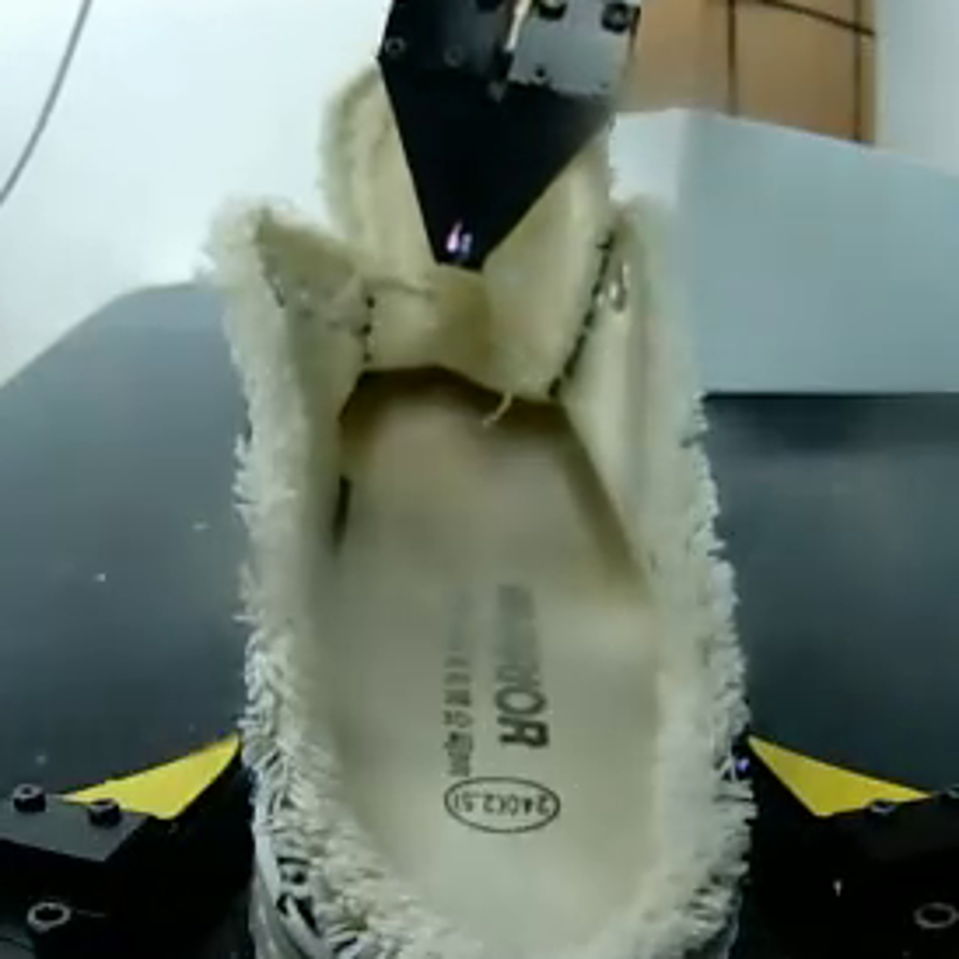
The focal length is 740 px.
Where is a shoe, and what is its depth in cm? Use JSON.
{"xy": [491, 722], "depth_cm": 12.0}
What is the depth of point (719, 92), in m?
1.310
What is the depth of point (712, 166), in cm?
31.8
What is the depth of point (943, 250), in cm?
36.7
